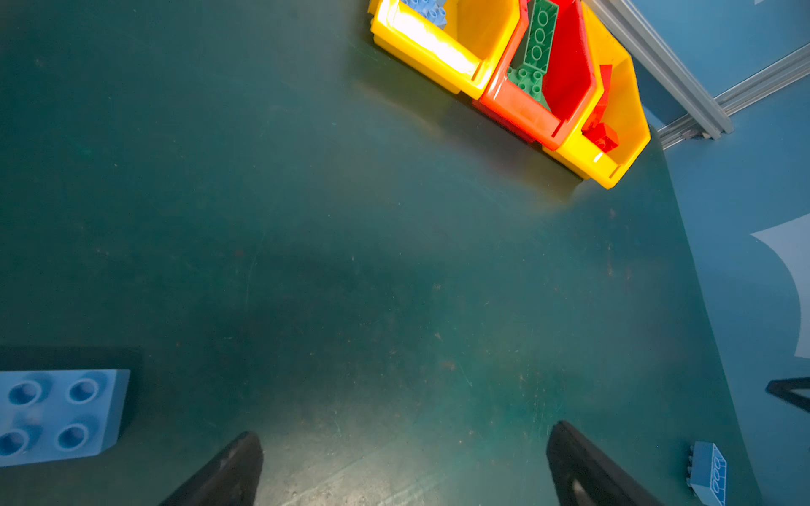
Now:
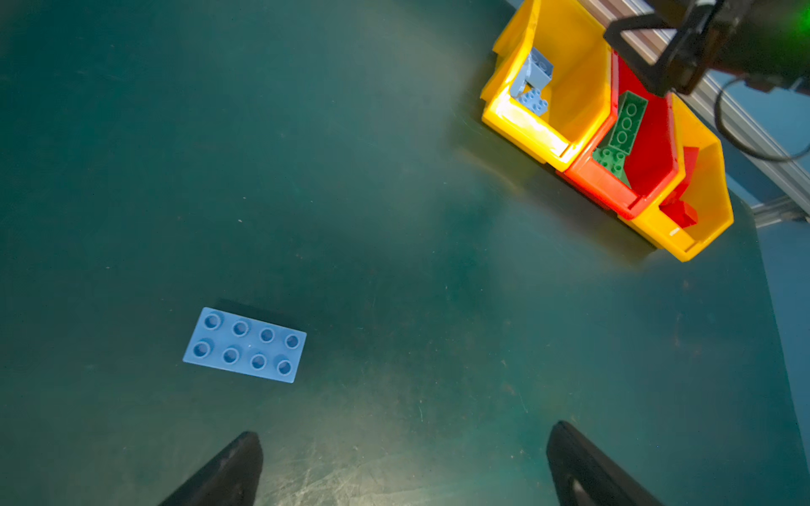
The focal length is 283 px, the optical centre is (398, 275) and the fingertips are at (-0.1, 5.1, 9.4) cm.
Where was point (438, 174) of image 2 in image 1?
[324, 115]
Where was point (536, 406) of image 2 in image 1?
[481, 376]
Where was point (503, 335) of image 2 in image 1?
[434, 303]
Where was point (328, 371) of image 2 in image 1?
[184, 412]
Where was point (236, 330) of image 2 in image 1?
out of view
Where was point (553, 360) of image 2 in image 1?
[494, 319]
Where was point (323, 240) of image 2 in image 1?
[146, 222]
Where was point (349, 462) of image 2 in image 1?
out of view
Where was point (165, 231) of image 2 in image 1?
out of view
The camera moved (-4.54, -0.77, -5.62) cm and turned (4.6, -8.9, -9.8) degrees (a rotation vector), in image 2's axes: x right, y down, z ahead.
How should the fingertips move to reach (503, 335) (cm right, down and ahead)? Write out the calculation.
Same point in image 1: (434, 303)
Lens distortion: small
Without the rotation = (434, 303) rotated by (-4.6, 8.9, 9.8) degrees = (473, 337)
Disparity in x = 473 − 503 = -30 px
Pixels from centre = 473 − 398 = 75 px
Depth = (focal length × move right − pixels from centre × move ahead) / disparity = (283 × (-4.54) − 75 × (-5.62)) / (-30) = (-1284.82 − (-421.5)) / (-30) = -863.32 / (-30) = 28.8 cm
Right of the camera ≈ 10.8 cm
Down from the camera ≈ 5.7 cm
Offset = (right, down, depth) − fingertips = (10.8, 5.7, 28.8) − (-0.1, 5.1, 9.4) = (10.9, 0.6, 19.4) cm
Would closing now pinch that exact spot? no
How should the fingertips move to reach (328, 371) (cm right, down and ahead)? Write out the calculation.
Same point in image 1: (184, 412)
Lens distortion: small
Without the rotation = (184, 412) rotated by (-4.6, 8.9, 9.8) degrees = (220, 392)
Disparity in x = 220 − 328 = -108 px
Pixels from centre = 220 − 398 = -178 px
Depth = (focal length × move right − pixels from centre × move ahead) / disparity = (283 × (-4.54) − (-178) × (-5.62)) / (-108) = (-1284.82 − 1000.36) / (-108) = -2285.18 / (-108) = 21.2 cm
Right of the camera ≈ -5.2 cm
Down from the camera ≈ 6.7 cm
Offset = (right, down, depth) − fingertips = (-5.2, 6.7, 21.2) − (-0.1, 5.1, 9.4) = (-5.1, 1.6, 11.8) cm
Would closing now pinch that exact spot? no
